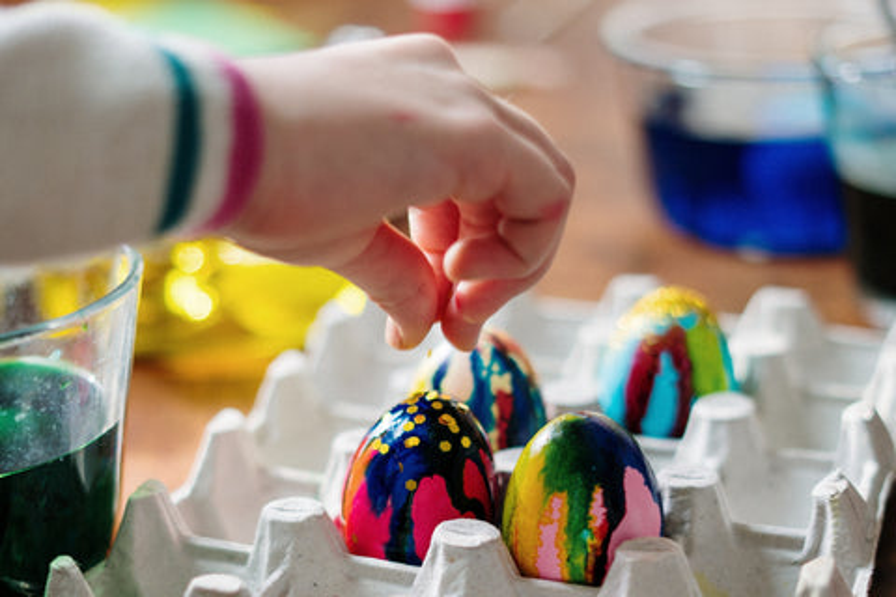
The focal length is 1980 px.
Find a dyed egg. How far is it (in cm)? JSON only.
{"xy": [579, 499], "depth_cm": 54.8}
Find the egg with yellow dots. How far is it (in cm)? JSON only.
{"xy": [417, 478], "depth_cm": 56.3}
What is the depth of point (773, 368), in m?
0.681
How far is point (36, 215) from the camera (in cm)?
45.6
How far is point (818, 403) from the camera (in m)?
0.691
